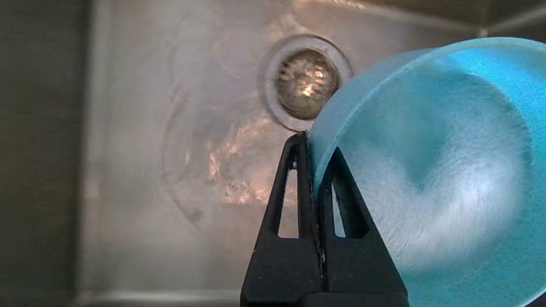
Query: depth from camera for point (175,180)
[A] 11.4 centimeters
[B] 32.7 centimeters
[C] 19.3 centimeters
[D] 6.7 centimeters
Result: [B] 32.7 centimeters
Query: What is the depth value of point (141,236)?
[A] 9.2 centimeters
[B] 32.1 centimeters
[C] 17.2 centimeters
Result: [B] 32.1 centimeters
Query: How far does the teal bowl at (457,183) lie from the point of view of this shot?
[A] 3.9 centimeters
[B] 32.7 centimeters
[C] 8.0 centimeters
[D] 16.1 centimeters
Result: [D] 16.1 centimeters
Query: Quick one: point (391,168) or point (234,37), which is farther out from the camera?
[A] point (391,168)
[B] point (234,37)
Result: [B] point (234,37)
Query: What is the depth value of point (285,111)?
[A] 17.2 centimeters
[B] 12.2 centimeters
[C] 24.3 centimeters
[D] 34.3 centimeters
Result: [D] 34.3 centimeters
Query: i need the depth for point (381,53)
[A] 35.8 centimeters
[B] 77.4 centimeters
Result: [A] 35.8 centimeters
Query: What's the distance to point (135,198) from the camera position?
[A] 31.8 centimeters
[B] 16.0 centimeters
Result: [A] 31.8 centimeters
